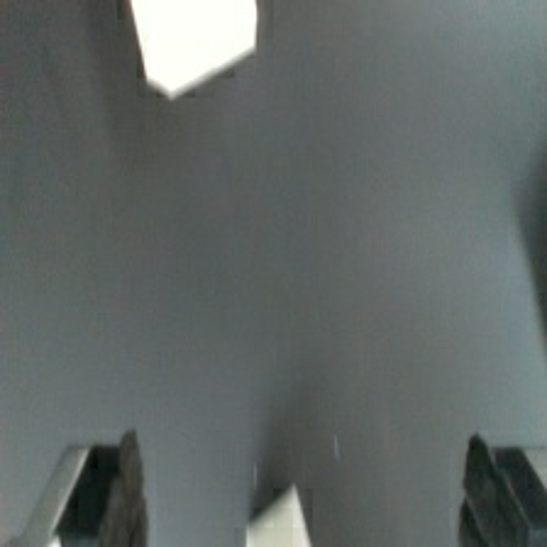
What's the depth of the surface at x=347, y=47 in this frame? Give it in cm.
The depth is 13.7 centimeters.
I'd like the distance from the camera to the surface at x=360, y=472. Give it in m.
It's 0.151 meters away.
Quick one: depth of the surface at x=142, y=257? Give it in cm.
It's roughly 13.8 centimeters from the lens.
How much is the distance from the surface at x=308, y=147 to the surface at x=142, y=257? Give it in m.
Straight line: 0.064 meters.
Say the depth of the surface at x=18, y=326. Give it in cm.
Around 13.8 centimeters.
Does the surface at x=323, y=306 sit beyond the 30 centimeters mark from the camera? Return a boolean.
false
